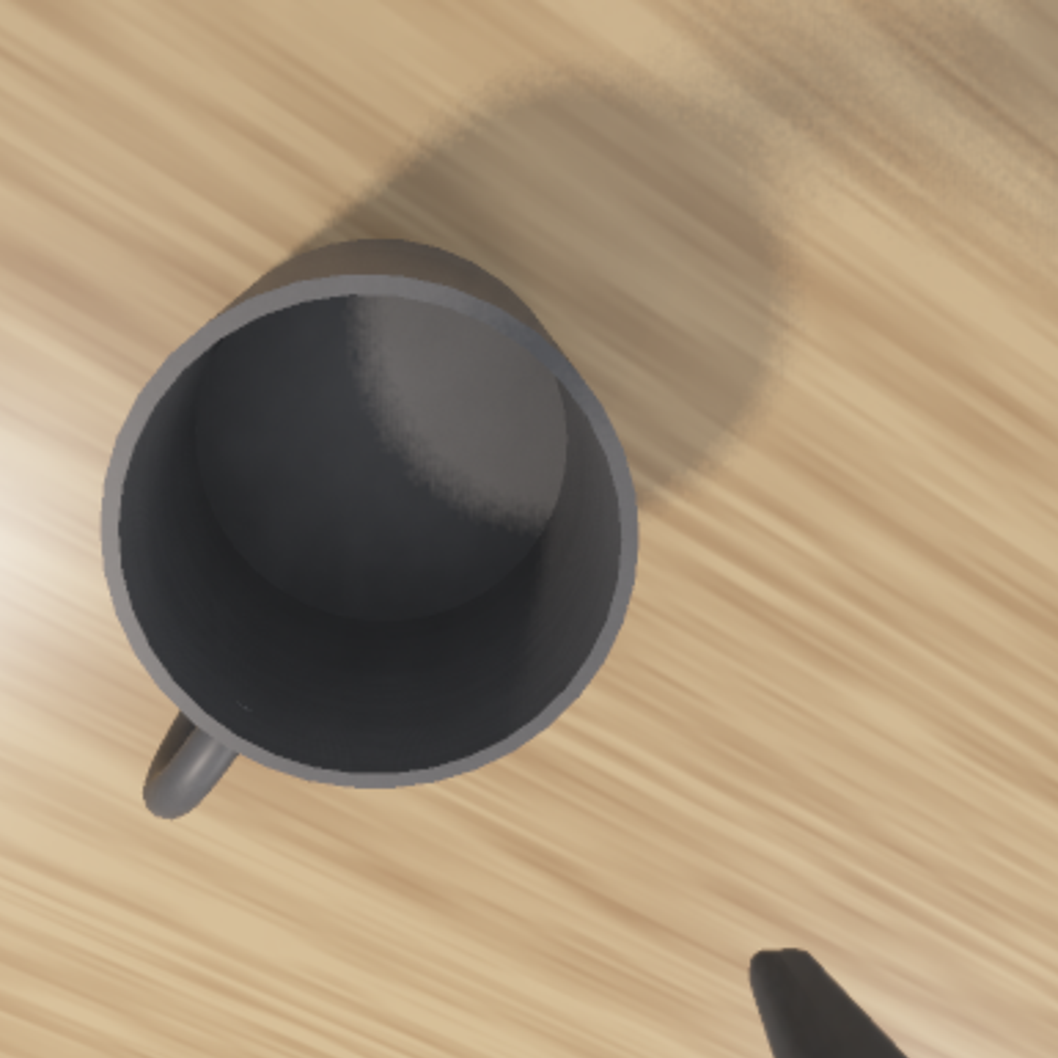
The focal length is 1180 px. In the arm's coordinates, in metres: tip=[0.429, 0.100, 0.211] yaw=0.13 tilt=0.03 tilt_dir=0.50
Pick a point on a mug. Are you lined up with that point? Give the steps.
Mug: at (366, 526)
Going straight down, the gripper lands at: (392, 523)
Gap right in the picture ≈ -0.006 m
Gap up in the picture ≈ -0.001 m
Picture right, in the arm's axes = (cos(yaw), sin(yaw)) = (cos(0.13), sin(0.13)) = (0.992, 0.130)
Picture up, in the arm's axes = (-sin(yaw), cos(yaw)) = (-0.130, 0.992)
Move = gap right * picture right + gap up * picture up = -0.006 * (0.992, 0.130) + (-0.001) * (-0.130, 0.992) = (-0.006, -0.002) m
Goal = tip + move = (0.429, 0.100) + (-0.006, -0.002) = (0.423, 0.098) m
Distance to move = sqrt((-0.006)^2 + (-0.002)^2) = 0.006 m
Lined up (within 0.02 m)? 0.006 < 0.02, so yes
